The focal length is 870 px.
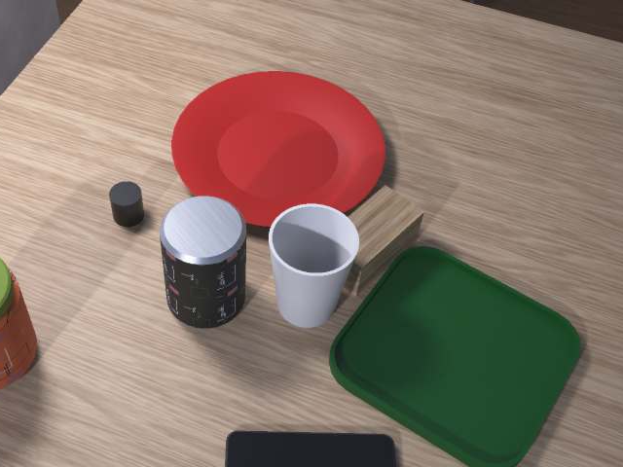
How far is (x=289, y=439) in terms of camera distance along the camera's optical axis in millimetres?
729

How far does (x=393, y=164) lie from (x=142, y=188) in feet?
0.88

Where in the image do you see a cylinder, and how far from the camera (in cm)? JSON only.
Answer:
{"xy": [127, 203], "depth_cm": 83.8}

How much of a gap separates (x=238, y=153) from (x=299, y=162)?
66 millimetres

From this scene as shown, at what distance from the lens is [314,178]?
36.03 inches

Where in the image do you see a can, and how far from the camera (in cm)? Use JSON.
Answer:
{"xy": [203, 261], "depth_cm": 71.2}

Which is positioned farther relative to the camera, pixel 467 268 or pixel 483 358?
pixel 467 268

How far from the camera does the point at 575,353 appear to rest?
79.9cm

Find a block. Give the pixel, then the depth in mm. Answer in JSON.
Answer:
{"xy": [382, 235], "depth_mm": 819}

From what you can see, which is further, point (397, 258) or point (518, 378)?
point (397, 258)

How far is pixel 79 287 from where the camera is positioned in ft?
2.67

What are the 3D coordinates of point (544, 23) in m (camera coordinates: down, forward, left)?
(-0.265, 1.107, -0.294)

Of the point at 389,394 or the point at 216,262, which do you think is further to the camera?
the point at 389,394

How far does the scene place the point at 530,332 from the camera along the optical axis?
2.685ft

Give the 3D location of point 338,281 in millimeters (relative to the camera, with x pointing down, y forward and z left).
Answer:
(41, 744, -23)

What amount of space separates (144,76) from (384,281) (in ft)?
1.26

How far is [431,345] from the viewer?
0.80m

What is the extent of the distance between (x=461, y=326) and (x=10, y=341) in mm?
404

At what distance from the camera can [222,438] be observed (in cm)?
73.3

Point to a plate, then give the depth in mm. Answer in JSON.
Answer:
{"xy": [277, 145], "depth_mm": 941}

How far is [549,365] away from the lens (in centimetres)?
79.8
